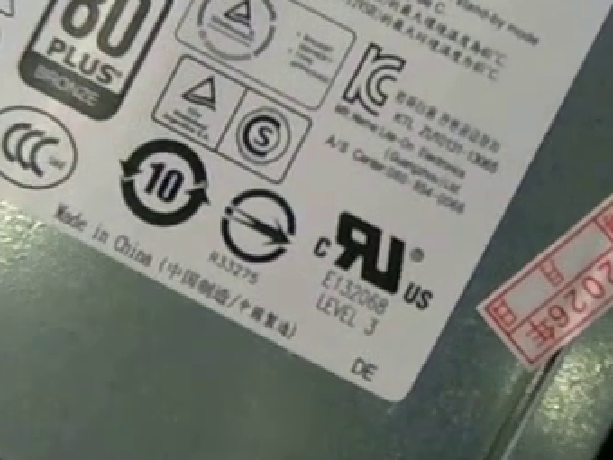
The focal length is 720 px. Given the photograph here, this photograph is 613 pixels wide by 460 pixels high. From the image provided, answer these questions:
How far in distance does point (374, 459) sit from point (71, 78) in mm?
39

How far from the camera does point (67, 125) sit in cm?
5.7

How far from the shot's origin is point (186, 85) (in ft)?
0.186

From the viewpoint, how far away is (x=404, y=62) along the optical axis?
0.183 ft

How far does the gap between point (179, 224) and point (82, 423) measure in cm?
1.8

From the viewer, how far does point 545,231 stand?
5.6cm

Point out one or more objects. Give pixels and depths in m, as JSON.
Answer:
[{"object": "power supply", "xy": [301, 336], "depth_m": 0.058}]

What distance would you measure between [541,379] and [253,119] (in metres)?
0.031

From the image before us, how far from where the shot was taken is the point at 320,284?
0.188 feet

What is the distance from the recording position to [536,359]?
0.057 meters

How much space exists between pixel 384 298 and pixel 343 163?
0.011 metres

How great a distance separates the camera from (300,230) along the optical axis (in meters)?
0.057

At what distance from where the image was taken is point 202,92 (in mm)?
57

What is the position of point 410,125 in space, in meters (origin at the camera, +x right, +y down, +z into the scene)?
(0.008, -0.008, 0.056)

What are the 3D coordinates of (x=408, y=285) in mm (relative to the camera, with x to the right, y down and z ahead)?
(8, 4, 57)
